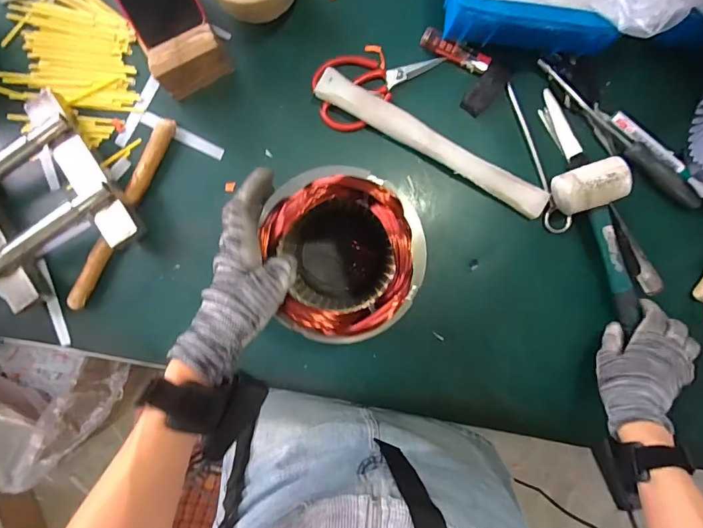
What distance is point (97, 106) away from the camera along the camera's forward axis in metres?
0.515

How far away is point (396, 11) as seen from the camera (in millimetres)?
534

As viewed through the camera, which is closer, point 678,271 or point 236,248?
point 236,248

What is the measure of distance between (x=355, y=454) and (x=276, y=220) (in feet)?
0.923

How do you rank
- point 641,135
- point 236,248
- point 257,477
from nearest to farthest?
point 236,248, point 257,477, point 641,135

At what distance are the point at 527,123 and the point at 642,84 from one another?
14.6 centimetres

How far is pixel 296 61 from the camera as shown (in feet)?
1.749

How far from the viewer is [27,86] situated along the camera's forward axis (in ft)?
1.689

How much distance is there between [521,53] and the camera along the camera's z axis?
52.0cm

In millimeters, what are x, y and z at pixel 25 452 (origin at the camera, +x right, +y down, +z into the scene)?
(-628, 363, 801)

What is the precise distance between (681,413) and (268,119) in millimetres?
627

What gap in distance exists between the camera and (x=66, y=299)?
0.507 meters

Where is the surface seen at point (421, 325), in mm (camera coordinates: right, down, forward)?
(86, 76, 541)

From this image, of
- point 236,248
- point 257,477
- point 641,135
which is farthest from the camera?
point 641,135

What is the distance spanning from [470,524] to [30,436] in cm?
83.6

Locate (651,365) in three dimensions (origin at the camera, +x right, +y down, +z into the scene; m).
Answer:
(0.315, 0.107, 0.473)

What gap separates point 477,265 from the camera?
539 mm

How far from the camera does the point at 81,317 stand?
51.8cm

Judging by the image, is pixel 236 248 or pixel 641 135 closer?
pixel 236 248

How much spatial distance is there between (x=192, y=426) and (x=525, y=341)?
401mm

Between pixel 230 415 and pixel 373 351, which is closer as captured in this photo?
pixel 230 415

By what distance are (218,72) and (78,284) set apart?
0.995 ft

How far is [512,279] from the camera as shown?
1.768 ft
